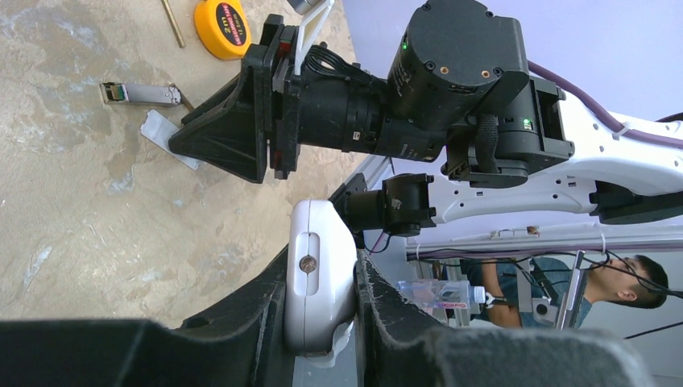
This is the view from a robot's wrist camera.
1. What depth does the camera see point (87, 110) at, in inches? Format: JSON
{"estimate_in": 8.9}
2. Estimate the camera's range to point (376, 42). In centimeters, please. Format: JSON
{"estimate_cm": 71.4}
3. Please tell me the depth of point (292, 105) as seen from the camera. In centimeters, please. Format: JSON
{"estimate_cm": 21.5}
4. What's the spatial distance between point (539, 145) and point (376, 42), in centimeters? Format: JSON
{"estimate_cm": 55.3}
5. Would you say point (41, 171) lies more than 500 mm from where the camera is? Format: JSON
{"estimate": false}
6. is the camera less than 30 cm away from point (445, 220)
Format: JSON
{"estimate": false}
